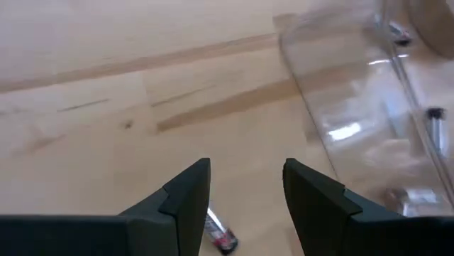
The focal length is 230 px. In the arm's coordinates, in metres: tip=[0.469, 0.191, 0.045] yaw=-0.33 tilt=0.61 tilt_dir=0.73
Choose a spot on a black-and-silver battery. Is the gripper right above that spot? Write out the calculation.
Black-and-silver battery: pixel (221, 235)
Going straight down, the gripper lands at: (217, 170)
Gap right in the image ~ 0.004 m
Gap up in the image ~ -0.043 m
Image right, in the arm's axes = (cos(yaw), sin(yaw)) = (cos(-0.33), sin(-0.33)) = (0.946, -0.324)
Image up, in the arm's axes = (-sin(yaw), cos(yaw)) = (0.324, 0.946)
Move = gap right * image right + gap up * image up = 0.004 * (0.946, -0.324) + (-0.043) * (0.324, 0.946) = (-0.010, -0.042) m
Goal = tip + move = (0.469, 0.191) + (-0.010, -0.042) = (0.459, 0.149) m
Distance to move = sqrt((-0.010)**2 + (-0.042)**2) = 0.043 m
Lined up (within 0.02 m)? 0.043 >= 0.02, so no
